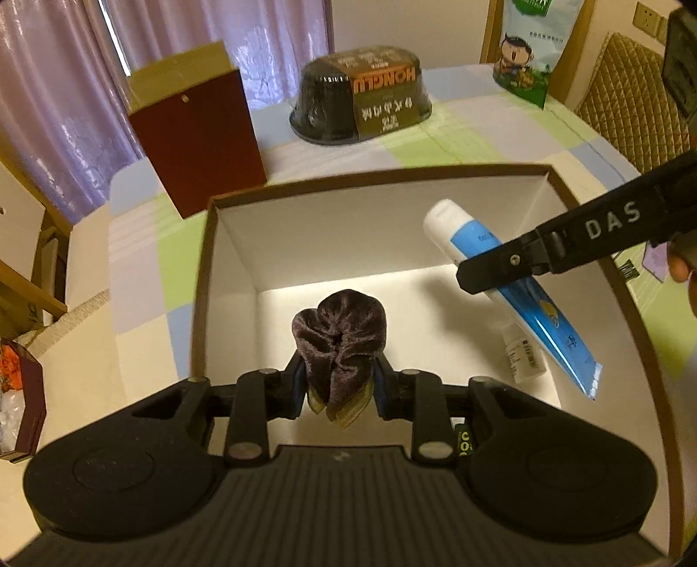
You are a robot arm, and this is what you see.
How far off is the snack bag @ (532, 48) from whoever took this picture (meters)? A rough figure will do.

0.37 meters

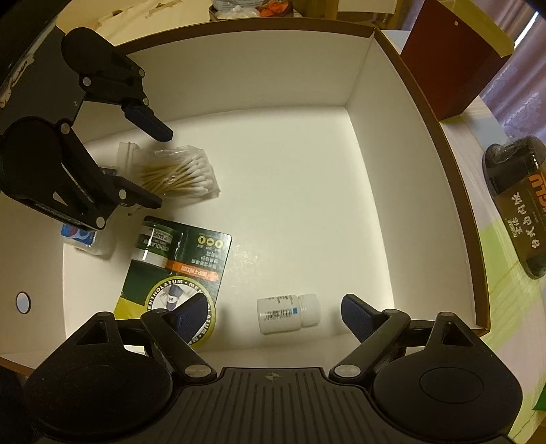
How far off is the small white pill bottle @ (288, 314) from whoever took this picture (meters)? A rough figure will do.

0.18 meters

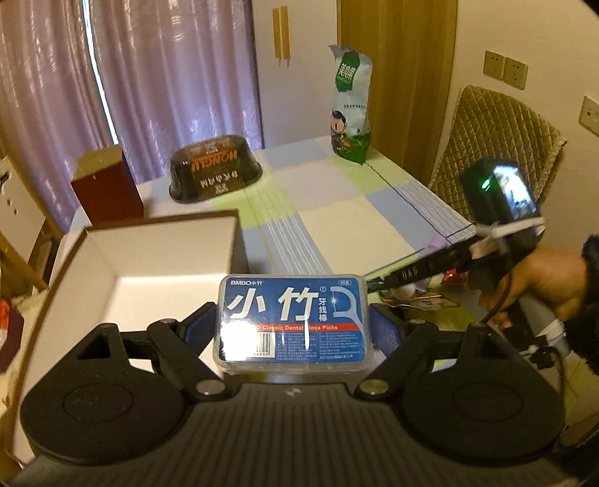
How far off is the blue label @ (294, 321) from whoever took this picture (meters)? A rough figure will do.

0.13 meters

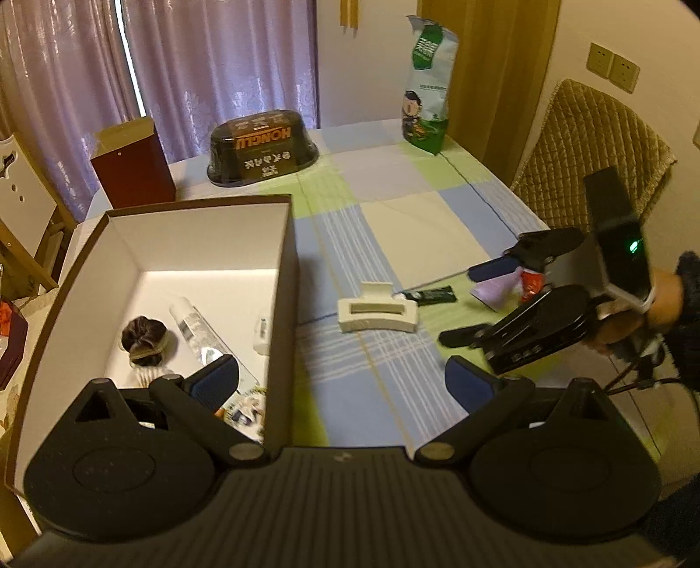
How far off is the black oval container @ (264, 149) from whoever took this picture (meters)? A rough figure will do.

0.51 meters

